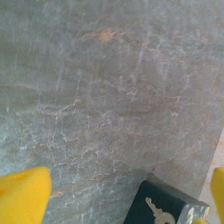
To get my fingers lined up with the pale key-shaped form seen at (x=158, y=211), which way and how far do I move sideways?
4.1cm right.

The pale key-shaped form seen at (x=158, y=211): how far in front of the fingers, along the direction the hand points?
12.2cm.

